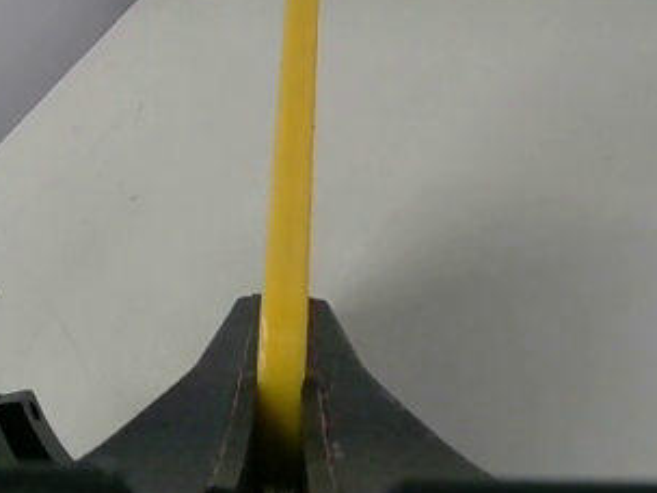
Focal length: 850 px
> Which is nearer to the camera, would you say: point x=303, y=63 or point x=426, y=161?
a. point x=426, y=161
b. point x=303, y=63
b.
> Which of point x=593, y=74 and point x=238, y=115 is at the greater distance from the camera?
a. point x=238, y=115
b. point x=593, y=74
a.
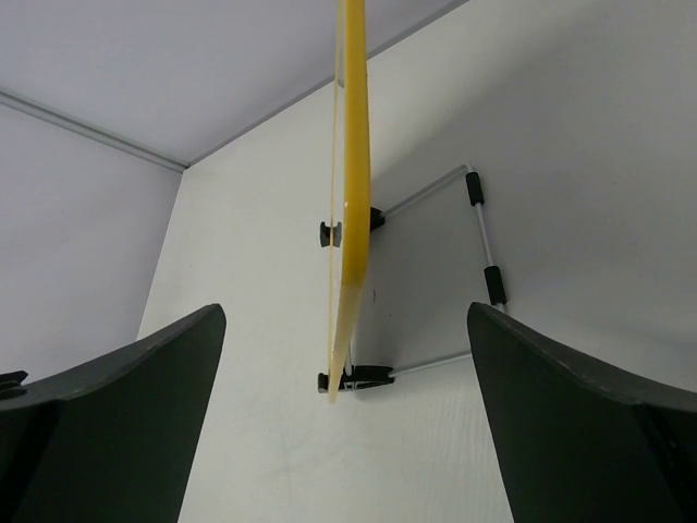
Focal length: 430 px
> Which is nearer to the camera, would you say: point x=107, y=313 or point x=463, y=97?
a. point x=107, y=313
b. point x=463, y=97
b.
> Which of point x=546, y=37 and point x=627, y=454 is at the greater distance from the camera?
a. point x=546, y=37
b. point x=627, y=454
a.
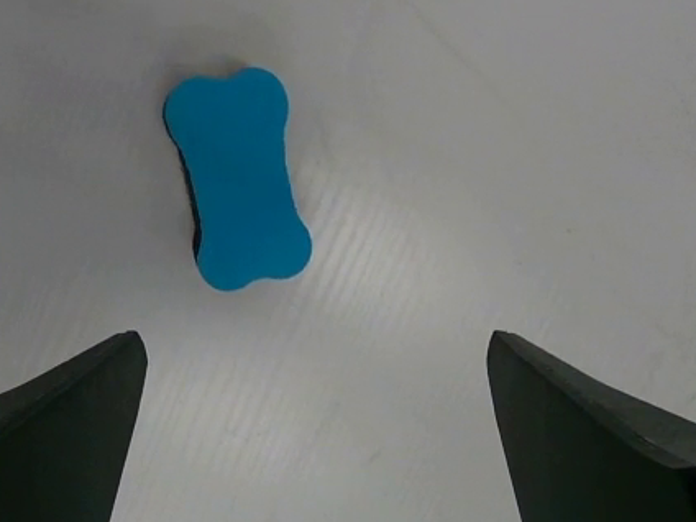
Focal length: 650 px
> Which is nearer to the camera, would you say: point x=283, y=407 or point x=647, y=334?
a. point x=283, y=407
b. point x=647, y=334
a.
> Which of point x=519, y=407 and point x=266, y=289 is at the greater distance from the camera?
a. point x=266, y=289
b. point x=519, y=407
a.
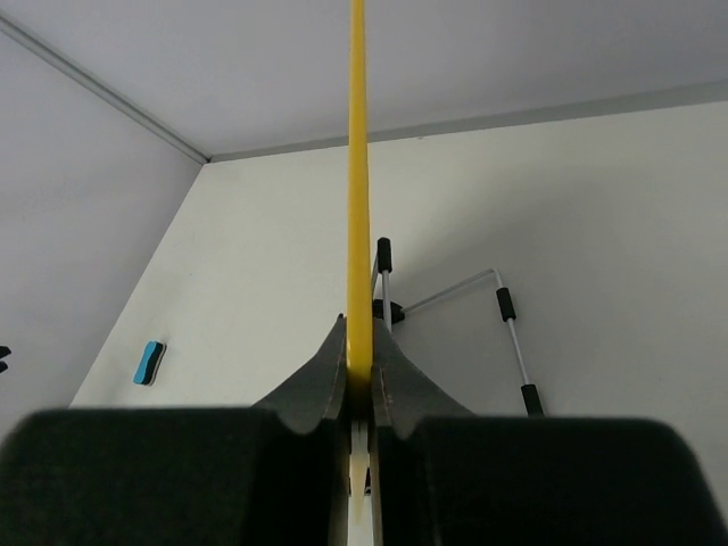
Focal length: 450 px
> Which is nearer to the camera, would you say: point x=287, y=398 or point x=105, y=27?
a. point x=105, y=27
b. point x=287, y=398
b.
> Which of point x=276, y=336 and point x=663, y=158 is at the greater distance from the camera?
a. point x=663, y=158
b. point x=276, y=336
b.
